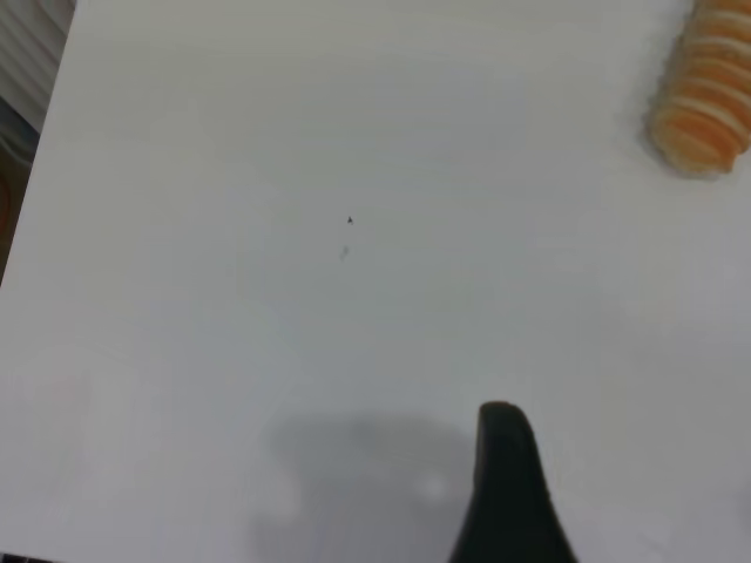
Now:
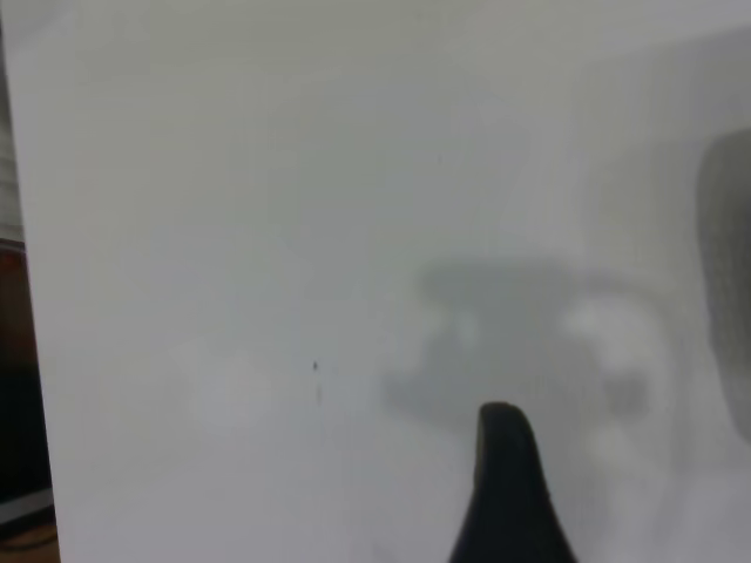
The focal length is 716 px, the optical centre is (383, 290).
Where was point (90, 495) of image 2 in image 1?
[50, 288]
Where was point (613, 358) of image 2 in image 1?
[666, 288]
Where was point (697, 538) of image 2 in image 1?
[708, 490]
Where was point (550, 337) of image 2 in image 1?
[608, 252]
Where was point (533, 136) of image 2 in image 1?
[640, 58]
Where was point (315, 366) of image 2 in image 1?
[349, 221]
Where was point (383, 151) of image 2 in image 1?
[487, 30]
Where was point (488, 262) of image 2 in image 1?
[564, 163]
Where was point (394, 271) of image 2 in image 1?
[465, 147]
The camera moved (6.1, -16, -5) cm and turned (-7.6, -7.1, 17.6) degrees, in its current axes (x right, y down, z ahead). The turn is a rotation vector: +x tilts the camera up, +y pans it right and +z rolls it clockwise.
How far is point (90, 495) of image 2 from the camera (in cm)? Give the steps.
In image 1: (50, 288)
Lens distortion: small
Corrected for the turn = (50, 288) rotated by (7.6, 7.1, -17.6) degrees = (151, 280)
Parallax in y = 280 - 495 = -215 px
Pixels from centre = 280 - 290 = -10 px
Depth = (focal length × move down - pixels from centre × move ahead) / parallax = (716 × (-16) - (-10) × (-5)) / (-215) = (-11456 - 50) / (-215) = -11506 / (-215) = 53.5 cm
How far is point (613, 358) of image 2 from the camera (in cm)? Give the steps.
In image 1: (666, 288)
Lens distortion: small
Corrected for the turn = (666, 288) rotated by (7.6, 7.1, -17.6) degrees = (749, 84)
Parallax in y = 84 - 358 = -274 px
Pixels from centre = 84 - 290 = -206 px
Depth = (focal length × move down - pixels from centre × move ahead) / parallax = (716 × (-16) - (-206) × (-5)) / (-274) = (-11456 - 1030) / (-274) = -12486 / (-274) = 45.6 cm
